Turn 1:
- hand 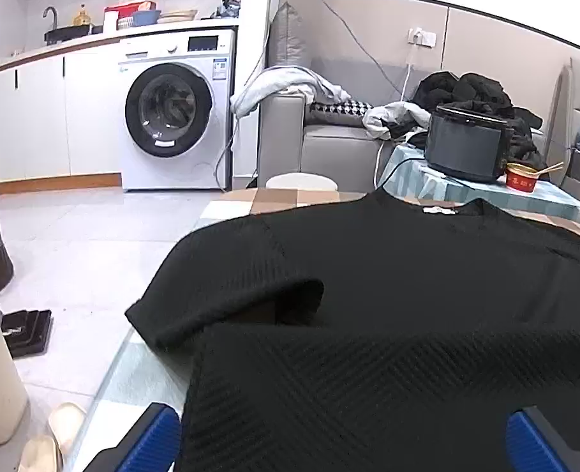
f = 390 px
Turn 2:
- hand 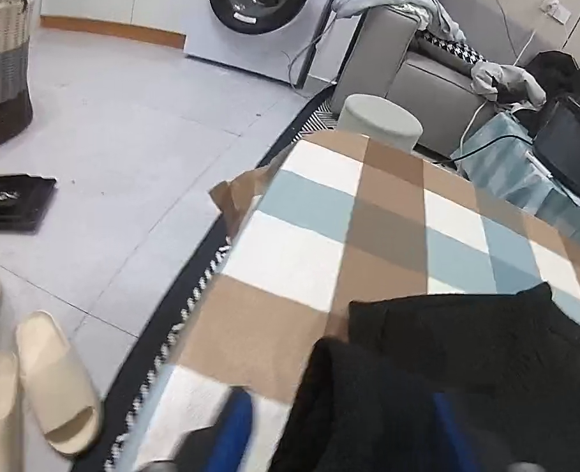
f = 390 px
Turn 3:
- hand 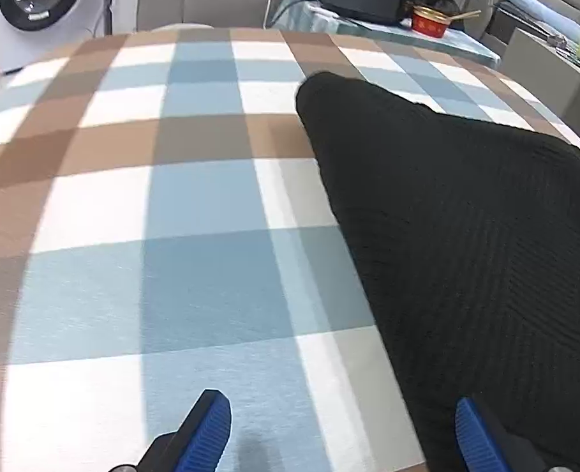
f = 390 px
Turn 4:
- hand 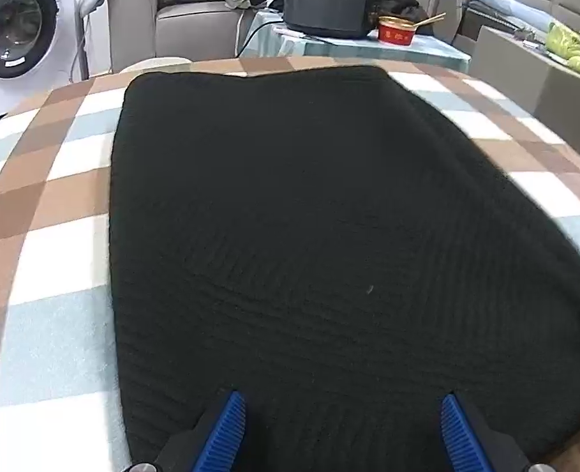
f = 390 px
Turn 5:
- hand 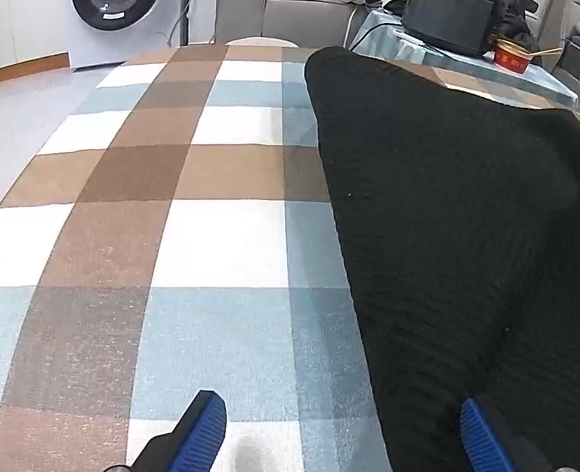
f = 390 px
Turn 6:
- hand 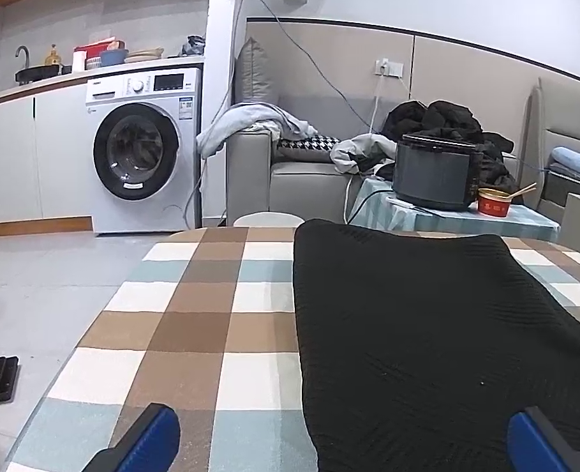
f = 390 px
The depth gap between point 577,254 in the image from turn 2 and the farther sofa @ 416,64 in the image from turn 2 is 1.10 m.
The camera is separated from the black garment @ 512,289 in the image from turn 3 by 0.16 m.
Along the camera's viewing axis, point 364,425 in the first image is 0.24 m out.
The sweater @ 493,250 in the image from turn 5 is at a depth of 0.19 m.
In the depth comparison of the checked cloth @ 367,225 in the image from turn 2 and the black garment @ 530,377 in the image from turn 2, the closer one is the black garment.
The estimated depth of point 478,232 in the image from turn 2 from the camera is 0.37 m.
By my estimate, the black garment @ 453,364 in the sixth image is 0.27 m from the camera.
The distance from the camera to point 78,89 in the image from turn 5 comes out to 1.72 m.
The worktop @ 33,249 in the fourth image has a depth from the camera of 0.23 m.
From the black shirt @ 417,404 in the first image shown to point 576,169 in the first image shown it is 3.14 m.
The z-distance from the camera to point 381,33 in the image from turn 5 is 1.23 m.
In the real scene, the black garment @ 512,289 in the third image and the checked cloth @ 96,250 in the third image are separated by 0.21 m, point to point.
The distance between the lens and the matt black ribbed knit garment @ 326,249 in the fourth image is 0.21 m.
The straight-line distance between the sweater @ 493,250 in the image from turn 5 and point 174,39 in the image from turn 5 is 2.11 m.
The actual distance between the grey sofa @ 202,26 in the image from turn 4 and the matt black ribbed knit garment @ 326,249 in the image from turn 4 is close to 1.72 m.
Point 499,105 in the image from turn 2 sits 1.45 m from the camera.
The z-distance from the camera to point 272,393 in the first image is 0.26 m.
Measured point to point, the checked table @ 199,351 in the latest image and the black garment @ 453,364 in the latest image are 0.21 m apart.
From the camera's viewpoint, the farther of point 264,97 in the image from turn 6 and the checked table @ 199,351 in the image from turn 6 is point 264,97 in the image from turn 6.
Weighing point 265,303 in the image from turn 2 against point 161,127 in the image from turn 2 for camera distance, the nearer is point 265,303 in the image from turn 2.
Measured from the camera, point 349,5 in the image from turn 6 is 2.61 m away.
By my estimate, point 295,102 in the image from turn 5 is 0.36 m from the camera.
